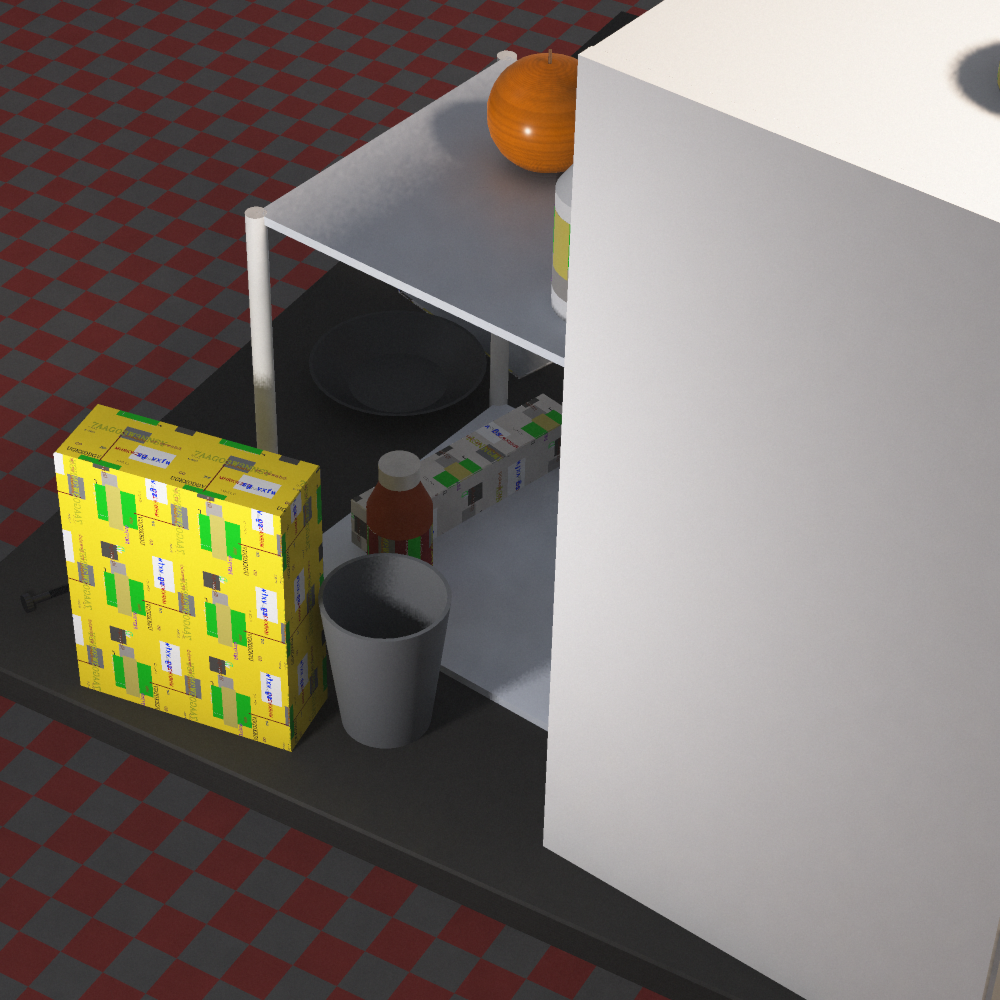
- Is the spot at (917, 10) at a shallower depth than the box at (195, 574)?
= yes
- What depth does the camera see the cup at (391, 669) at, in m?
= 1.70
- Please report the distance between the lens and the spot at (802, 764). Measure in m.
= 1.48
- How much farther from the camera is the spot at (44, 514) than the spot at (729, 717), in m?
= 1.90
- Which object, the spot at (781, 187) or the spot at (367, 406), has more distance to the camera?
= spot at (367, 406)
